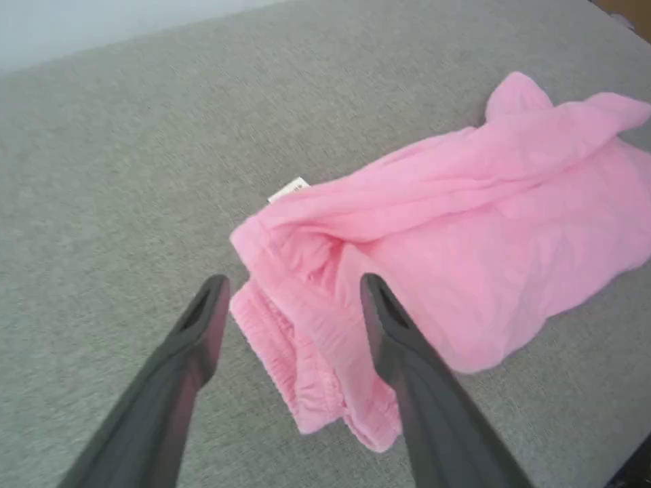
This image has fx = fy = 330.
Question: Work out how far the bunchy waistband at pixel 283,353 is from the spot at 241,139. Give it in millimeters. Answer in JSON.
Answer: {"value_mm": 152}

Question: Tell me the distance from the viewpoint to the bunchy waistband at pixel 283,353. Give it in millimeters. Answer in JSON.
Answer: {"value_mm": 162}

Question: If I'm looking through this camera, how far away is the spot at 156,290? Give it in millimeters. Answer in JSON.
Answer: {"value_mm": 177}

